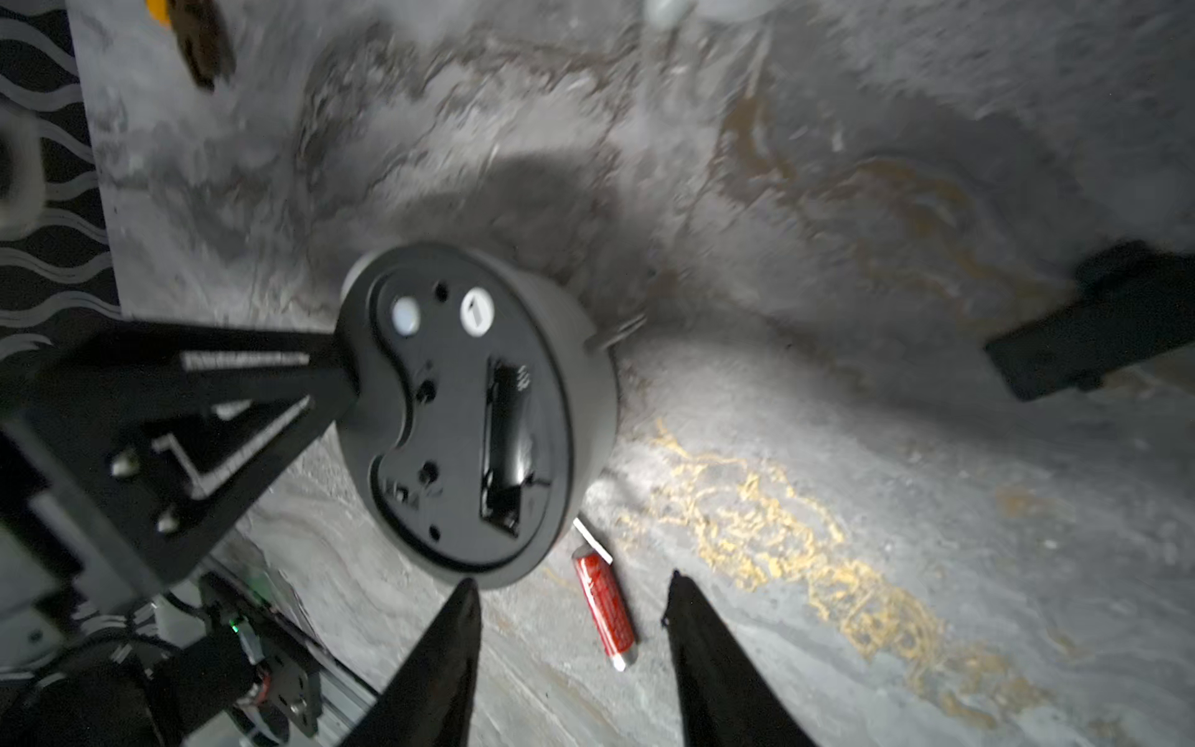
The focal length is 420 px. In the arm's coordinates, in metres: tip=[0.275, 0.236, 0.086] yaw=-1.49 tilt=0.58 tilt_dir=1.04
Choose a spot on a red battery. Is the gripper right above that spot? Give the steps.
Red battery: pixel (604, 601)
Going straight down, the gripper lands at: (677, 477)
Error right in the image: about -0.026 m
Error up in the image: about -0.054 m
Image right, in the arm's axes = (cos(yaw), sin(yaw)) = (cos(-1.49), sin(-1.49)) = (0.081, -0.997)
Image up, in the arm's axes = (-sin(yaw), cos(yaw)) = (0.997, 0.081)
Move = error right * image right + error up * image up = -0.026 * (0.081, -0.997) + (-0.054) * (0.997, 0.081) = (-0.056, 0.022) m
Goal = tip + move = (0.275, 0.236) + (-0.056, 0.022) = (0.219, 0.258) m
Length of the move = sqrt((-0.056)^2 + 0.022^2) = 0.060 m
Lined up (within 0.02 m)? 0.060 >= 0.02, so no
